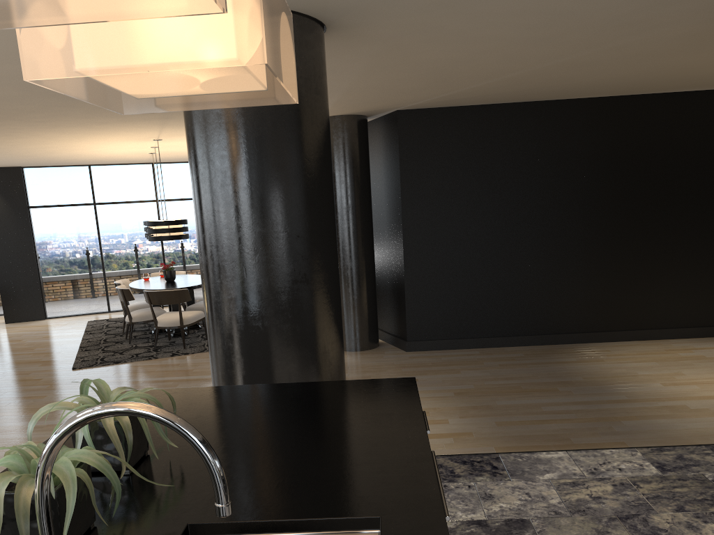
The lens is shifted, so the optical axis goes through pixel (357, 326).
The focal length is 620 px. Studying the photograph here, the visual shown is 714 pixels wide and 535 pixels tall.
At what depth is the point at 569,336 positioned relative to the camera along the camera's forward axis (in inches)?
282

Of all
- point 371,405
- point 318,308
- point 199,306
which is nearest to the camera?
point 371,405

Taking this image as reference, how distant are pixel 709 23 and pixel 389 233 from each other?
401 cm

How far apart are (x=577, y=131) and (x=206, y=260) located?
504 centimetres

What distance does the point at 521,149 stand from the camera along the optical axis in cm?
679

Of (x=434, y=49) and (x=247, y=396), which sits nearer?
(x=247, y=396)

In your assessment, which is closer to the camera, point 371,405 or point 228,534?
point 228,534

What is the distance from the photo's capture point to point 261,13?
1.32 metres

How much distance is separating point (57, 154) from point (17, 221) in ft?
7.81

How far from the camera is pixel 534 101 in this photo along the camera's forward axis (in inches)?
263

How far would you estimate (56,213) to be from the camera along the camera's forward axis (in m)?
11.2

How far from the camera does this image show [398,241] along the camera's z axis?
7150 mm

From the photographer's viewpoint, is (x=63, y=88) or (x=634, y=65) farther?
(x=634, y=65)

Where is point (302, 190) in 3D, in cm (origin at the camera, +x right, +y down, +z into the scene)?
(-30, -74, 335)

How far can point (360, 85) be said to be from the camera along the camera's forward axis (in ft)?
17.3

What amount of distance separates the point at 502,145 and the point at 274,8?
5745 mm

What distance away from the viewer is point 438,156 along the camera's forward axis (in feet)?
22.4

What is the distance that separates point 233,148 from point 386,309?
15.6 ft

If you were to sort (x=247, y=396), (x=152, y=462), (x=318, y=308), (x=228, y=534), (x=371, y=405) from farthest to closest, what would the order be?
(x=318, y=308)
(x=247, y=396)
(x=371, y=405)
(x=152, y=462)
(x=228, y=534)

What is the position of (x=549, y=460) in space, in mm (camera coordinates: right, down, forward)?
(1108, 776, 3550)

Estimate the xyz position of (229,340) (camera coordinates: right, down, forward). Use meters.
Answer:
(-0.69, 0.08, 3.34)

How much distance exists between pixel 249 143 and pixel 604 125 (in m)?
4.99

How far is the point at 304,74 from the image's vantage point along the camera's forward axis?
3294mm
